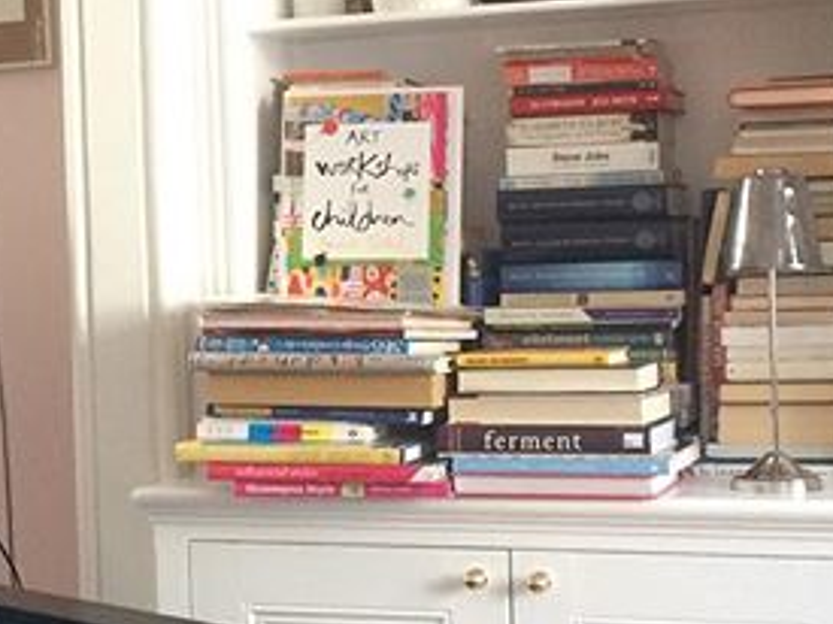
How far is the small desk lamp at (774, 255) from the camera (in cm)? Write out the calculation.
Endpoints: (772, 170), (769, 490)
Physical size: about 35.2 cm
Apparent size = sqrt((772 - 769)^2 + (490 - 170)^2) = 320 px
Focal length: about 2220 px
Depth = focal length * physical size / apparent size = 2220 * 35.2 / 320 = 244.2 cm
